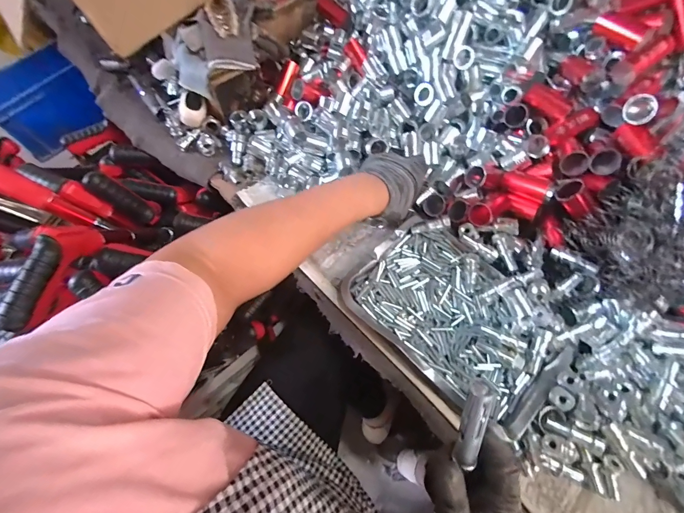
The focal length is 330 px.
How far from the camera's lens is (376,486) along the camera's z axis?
33.98 inches

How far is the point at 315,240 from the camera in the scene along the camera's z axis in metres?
0.37

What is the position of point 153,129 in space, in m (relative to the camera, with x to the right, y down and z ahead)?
(-0.331, -0.223, 0.581)

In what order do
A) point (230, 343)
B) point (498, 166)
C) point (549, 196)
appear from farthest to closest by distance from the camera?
1. point (230, 343)
2. point (498, 166)
3. point (549, 196)

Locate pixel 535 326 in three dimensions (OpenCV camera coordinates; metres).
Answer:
(0.227, 0.082, 0.389)

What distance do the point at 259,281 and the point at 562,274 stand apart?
369mm

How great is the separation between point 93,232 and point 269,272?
25.2 cm

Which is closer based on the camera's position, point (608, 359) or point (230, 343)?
point (608, 359)

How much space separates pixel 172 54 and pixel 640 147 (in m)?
0.72

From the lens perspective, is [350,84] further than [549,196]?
Yes

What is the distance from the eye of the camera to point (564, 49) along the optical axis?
1.667 feet

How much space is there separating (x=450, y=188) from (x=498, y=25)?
25.5 centimetres

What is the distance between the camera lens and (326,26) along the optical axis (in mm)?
594

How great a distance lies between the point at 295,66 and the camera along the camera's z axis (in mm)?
581

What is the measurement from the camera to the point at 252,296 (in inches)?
14.41

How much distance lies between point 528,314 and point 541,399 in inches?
3.67

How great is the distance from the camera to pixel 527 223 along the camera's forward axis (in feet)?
1.48

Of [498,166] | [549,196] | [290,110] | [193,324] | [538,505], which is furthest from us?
[290,110]

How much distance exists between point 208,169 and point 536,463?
0.58 m

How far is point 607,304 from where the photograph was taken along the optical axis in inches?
15.20

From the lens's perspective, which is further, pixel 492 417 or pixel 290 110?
pixel 290 110

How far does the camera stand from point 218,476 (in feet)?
0.70

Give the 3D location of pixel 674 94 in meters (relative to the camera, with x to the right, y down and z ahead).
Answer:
(0.413, -0.201, 0.411)
